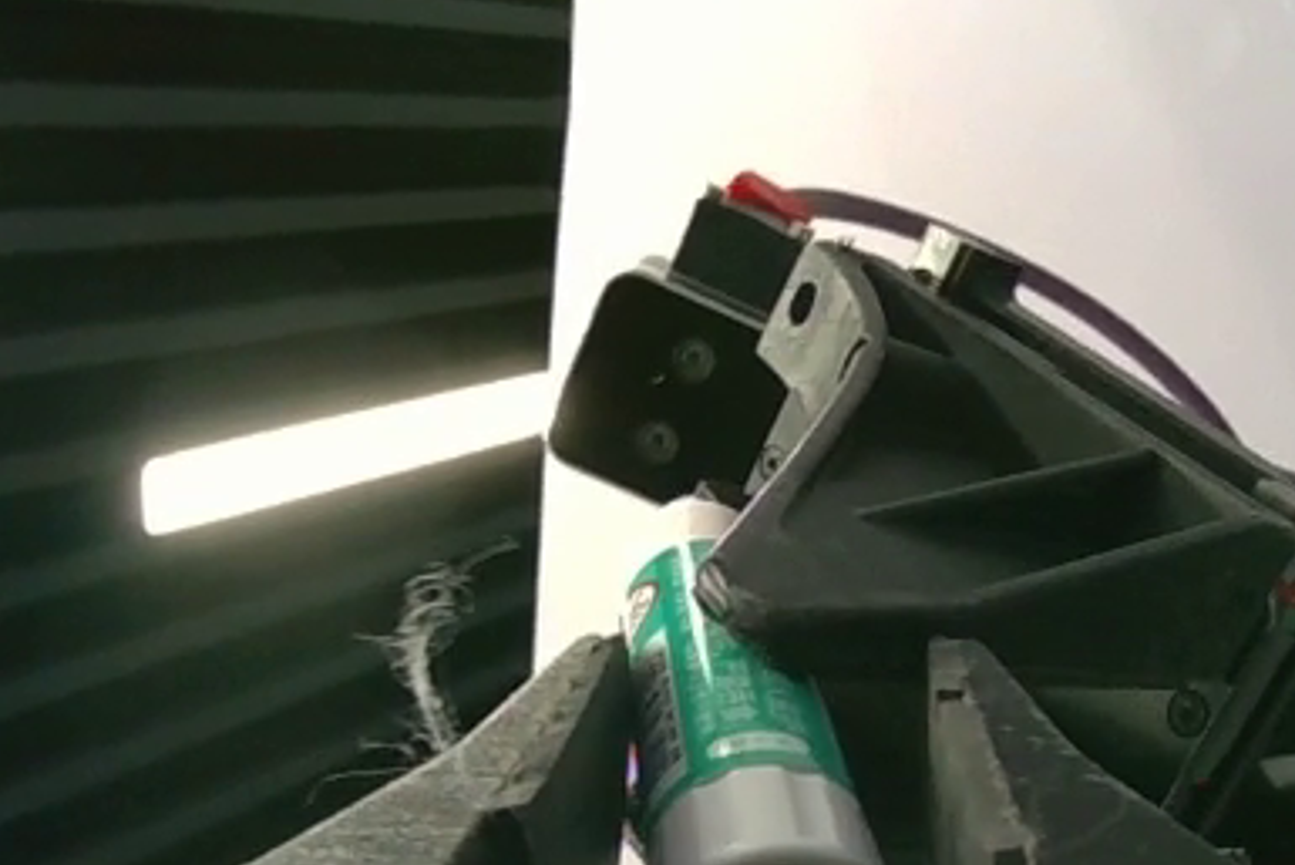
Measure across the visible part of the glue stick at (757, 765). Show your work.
Physical size ≈ 1.9 cm
Edges: (633, 783), (840, 754)
Size in pixels = √((840 − 633)² + (783 − 754)²) = 209 px
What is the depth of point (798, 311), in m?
0.248
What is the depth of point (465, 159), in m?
2.513
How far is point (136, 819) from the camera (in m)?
2.311
